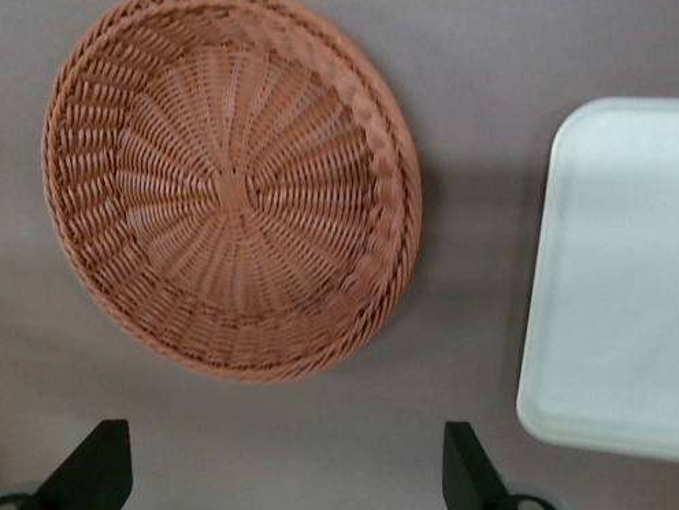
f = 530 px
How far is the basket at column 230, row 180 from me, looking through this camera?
16.3 inches
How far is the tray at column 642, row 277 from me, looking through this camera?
15.1 inches
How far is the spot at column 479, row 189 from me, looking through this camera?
15.3 inches
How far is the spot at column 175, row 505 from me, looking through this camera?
22.3 inches
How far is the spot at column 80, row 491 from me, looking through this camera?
4.6 inches
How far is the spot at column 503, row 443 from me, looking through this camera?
17.8 inches
